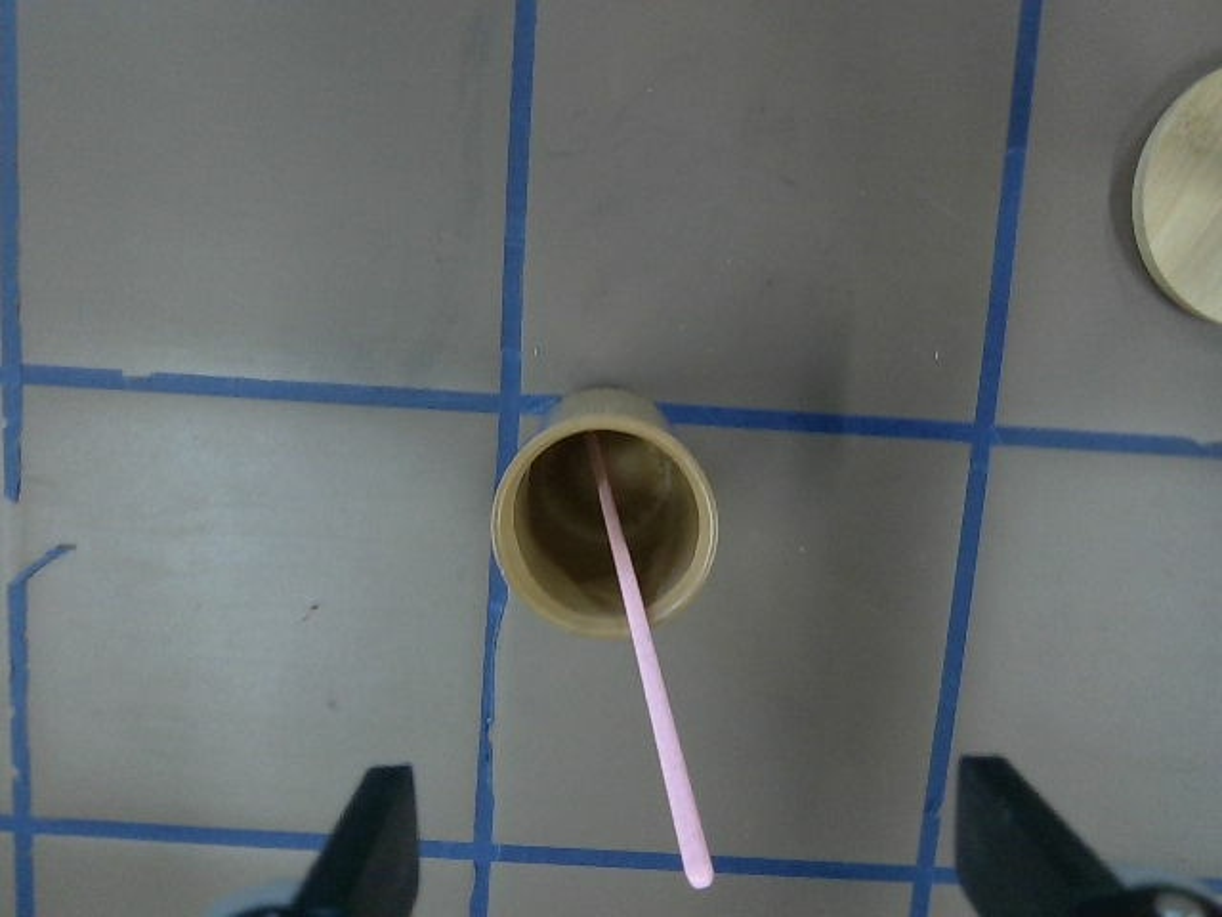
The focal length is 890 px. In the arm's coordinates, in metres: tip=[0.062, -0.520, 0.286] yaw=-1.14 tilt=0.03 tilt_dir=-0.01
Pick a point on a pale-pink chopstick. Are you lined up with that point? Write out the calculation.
Pale-pink chopstick: pixel (684, 816)
Spot straight below the gripper: (634, 531)
Gap right in the image ≈ 0.006 m
Gap up in the image ≈ -0.044 m
Image right, in the arm's axes = (cos(yaw), sin(yaw)) = (cos(-1.14), sin(-1.14)) = (0.418, -0.909)
Image up, in the arm's axes = (-sin(yaw), cos(yaw)) = (0.909, 0.418)
Move = gap right × image right + gap up × image up = 0.006 × (0.418, -0.909) + (-0.044) × (0.909, 0.418) = (-0.037, -0.024) m
Target = tip + move = (0.062, -0.520) + (-0.037, -0.024) = (0.025, -0.544) m
Length of the move = √((-0.037)² + (-0.024)²) = 0.044 m
Lined up (within 0.02 m)? 0.044 ≥ 0.02, so no
